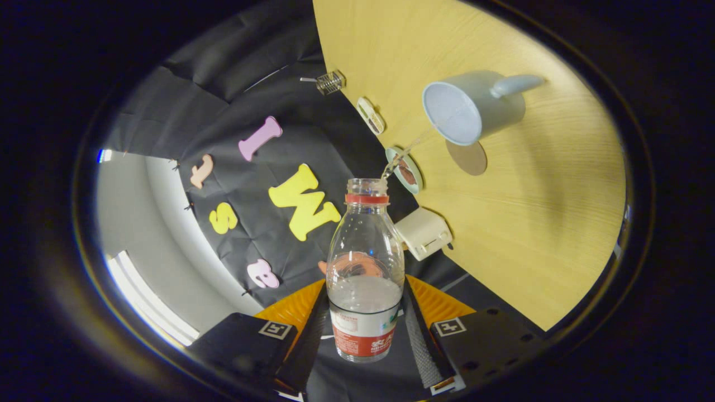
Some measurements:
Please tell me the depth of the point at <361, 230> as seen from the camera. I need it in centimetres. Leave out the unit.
10.7
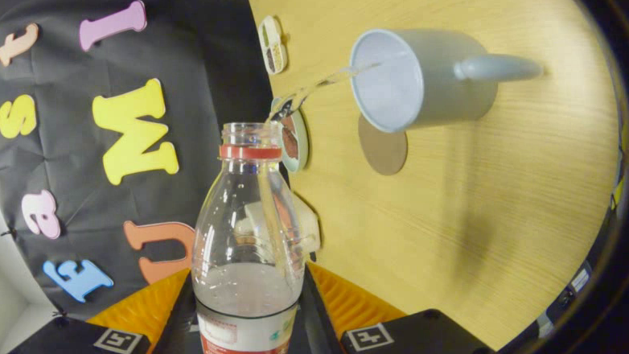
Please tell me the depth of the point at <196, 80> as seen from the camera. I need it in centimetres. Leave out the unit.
73.3
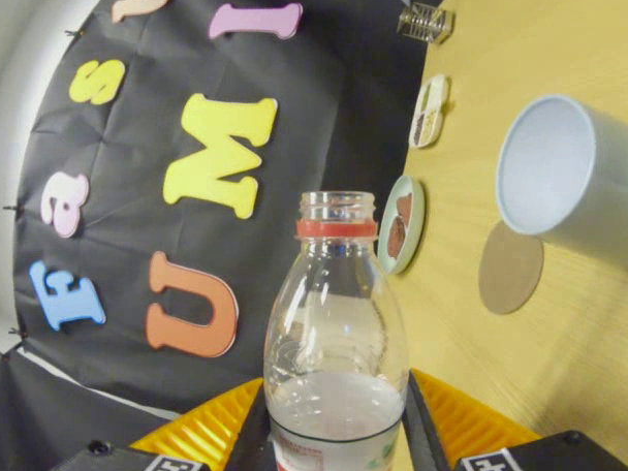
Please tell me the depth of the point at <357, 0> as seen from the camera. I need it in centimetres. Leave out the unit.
80.4
